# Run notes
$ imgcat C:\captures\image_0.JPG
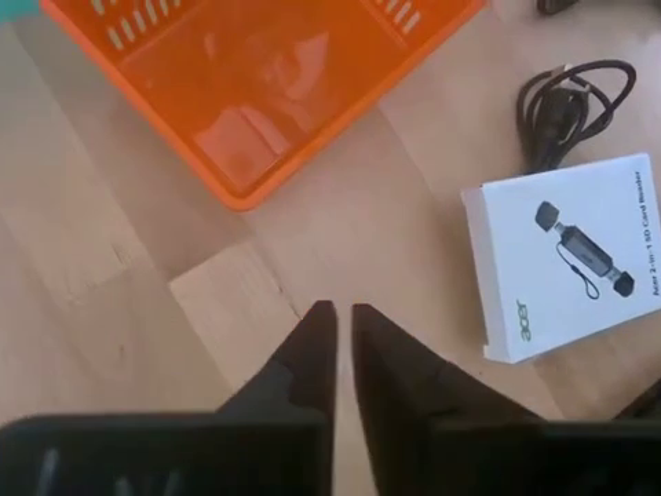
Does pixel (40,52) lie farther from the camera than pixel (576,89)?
no

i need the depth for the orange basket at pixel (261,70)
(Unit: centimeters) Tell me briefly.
Close to 23 centimeters.

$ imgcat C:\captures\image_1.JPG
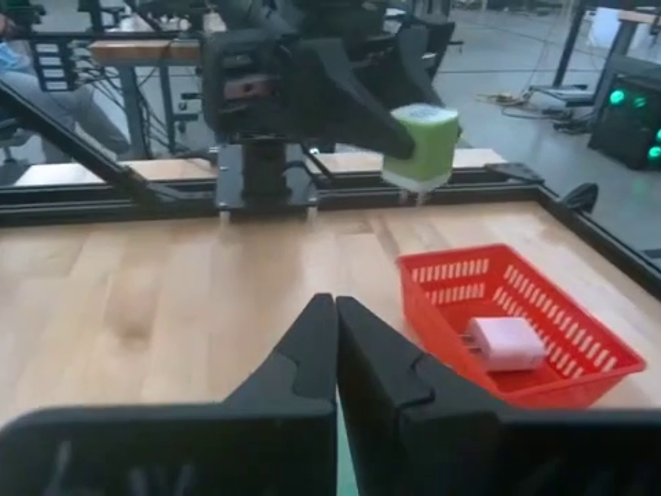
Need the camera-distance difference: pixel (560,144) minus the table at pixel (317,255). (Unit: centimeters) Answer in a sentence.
Pixel (560,144) is farther by 331 centimeters.

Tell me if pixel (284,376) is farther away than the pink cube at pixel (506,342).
no

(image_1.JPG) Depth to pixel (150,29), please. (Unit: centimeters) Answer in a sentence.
That's 171 centimeters.

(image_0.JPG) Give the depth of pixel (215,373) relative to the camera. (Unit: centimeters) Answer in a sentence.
The camera is 21 centimeters from pixel (215,373).

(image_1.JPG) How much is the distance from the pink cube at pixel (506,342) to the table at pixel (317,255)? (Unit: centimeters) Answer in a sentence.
I get 22 centimeters.

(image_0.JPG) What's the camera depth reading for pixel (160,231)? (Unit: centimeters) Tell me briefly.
21 centimeters, roughly.

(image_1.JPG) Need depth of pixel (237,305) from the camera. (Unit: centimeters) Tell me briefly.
42 centimeters or so.

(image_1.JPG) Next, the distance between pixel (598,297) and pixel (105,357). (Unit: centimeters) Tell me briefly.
47 centimeters or so.

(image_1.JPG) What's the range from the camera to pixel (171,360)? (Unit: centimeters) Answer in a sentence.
It's about 35 centimeters away.

